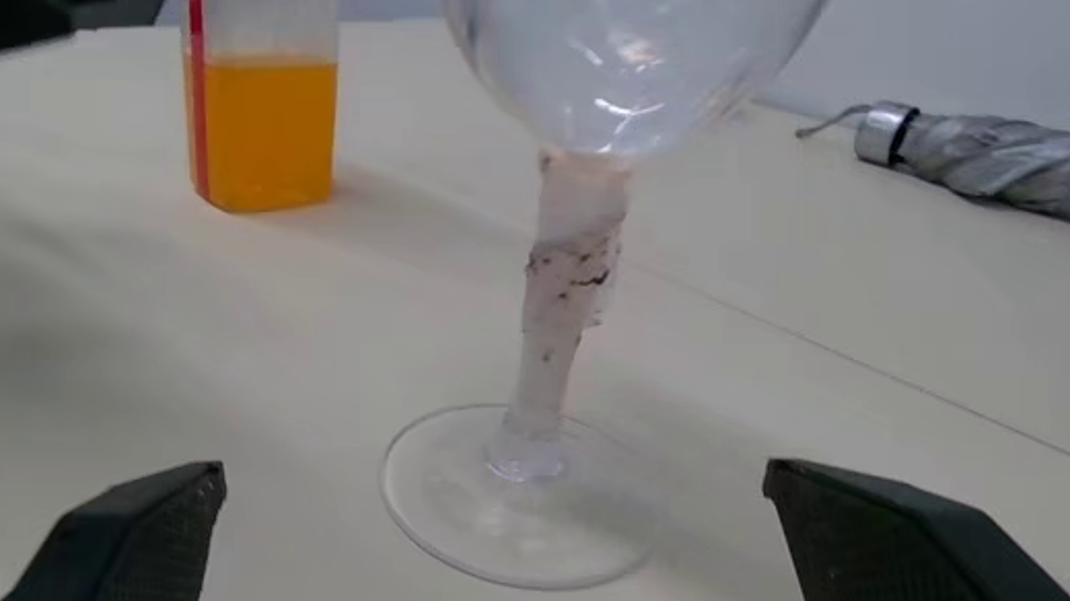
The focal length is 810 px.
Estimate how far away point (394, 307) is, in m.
0.272
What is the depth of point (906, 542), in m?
0.074
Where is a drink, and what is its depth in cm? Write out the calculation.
Pixel: (264, 153)
Endpoints: (261, 56), (261, 210)
Apparent size = 210 − 56 = 154 px
Real size ≈ 6.0 cm
Distance = focal length × real size / apparent size = 810 × 6.0 / 154 = 31.6 cm
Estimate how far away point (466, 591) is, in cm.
16.9
